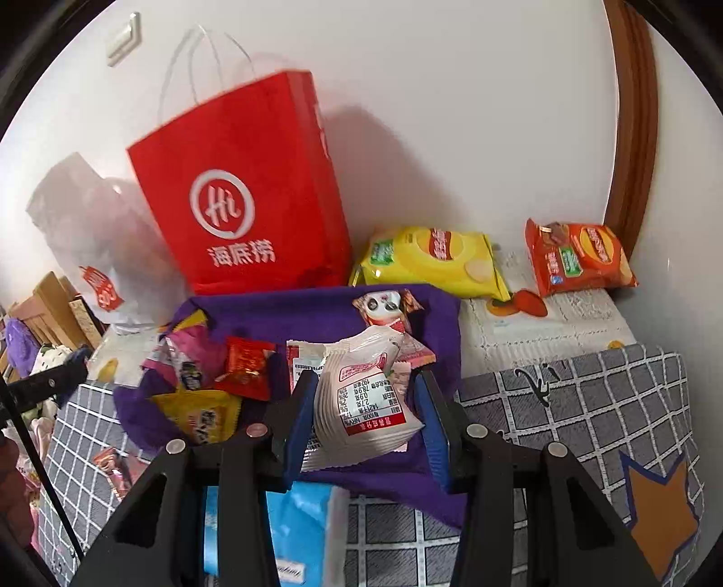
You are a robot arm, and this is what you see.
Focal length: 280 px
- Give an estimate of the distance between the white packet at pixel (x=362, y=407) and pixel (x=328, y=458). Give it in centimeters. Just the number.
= 3.1
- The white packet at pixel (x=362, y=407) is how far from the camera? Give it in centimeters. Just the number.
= 10.8
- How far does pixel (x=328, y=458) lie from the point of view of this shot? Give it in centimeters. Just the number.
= 11.0
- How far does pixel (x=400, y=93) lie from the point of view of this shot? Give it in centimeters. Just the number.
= 27.2
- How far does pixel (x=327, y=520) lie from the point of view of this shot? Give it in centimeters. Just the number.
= 12.6
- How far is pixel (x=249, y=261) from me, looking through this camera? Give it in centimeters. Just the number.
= 30.7
